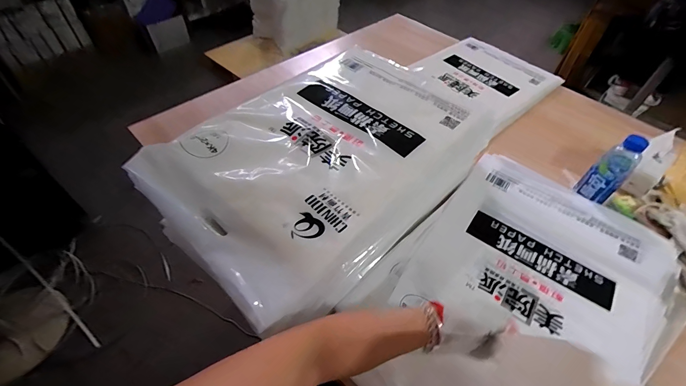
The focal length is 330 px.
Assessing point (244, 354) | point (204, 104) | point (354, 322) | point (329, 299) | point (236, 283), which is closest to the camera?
point (244, 354)

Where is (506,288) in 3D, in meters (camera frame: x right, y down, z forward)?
(0.304, 0.179, 0.624)

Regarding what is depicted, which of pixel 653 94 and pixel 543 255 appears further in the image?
pixel 653 94

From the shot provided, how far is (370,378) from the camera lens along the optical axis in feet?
1.633

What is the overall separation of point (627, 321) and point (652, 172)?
0.433 meters

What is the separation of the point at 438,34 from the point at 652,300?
126.7 cm

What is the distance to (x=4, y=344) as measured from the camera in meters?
1.171

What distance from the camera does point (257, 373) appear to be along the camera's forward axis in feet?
1.087

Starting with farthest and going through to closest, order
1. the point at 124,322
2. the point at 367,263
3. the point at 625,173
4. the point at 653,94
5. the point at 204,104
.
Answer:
the point at 653,94, the point at 124,322, the point at 204,104, the point at 625,173, the point at 367,263

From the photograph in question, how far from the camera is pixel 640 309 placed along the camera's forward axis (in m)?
0.598

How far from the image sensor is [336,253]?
46.7cm

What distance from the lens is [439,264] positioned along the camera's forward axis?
647 mm

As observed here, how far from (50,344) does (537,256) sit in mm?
1666

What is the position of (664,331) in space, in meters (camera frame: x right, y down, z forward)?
(0.600, 0.259, 0.623)

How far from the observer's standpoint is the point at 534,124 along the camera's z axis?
1003 millimetres

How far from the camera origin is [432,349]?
1.498 ft

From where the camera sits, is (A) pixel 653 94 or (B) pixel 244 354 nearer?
(B) pixel 244 354

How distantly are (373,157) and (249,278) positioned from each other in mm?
284

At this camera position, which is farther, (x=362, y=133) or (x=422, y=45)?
(x=422, y=45)

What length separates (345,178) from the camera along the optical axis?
1.828 feet

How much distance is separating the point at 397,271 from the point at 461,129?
30.1 centimetres

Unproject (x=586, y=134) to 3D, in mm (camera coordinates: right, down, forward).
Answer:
(711, -170, 976)

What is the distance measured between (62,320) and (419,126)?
1543 millimetres
